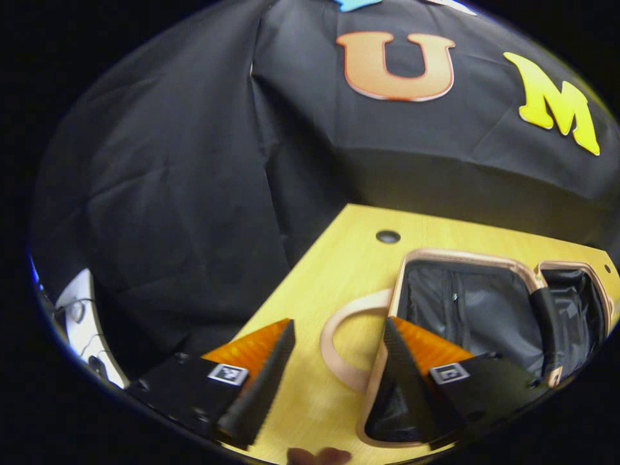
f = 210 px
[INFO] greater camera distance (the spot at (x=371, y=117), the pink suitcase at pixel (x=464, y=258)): spot at (x=371, y=117)
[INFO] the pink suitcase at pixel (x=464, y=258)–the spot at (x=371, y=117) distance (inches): 15
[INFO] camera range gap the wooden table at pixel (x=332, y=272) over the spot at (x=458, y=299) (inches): 4
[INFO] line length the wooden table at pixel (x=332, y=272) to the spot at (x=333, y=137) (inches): 14
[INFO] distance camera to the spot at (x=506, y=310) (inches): 5
